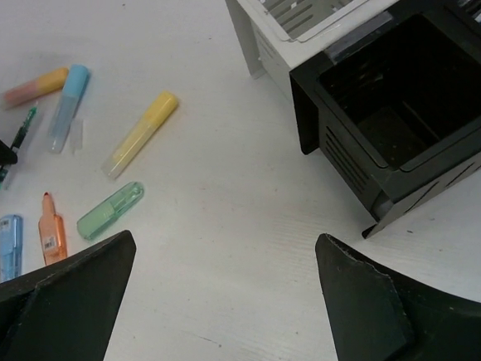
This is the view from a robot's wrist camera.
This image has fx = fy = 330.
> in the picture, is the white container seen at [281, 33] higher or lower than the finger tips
Higher
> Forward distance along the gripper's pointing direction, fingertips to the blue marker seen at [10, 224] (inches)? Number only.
5.5
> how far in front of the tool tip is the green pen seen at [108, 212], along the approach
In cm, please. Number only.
13.5
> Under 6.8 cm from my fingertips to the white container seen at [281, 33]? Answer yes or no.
No
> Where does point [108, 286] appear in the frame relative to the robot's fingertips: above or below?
Below
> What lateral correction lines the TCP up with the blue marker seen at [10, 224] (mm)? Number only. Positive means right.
-267
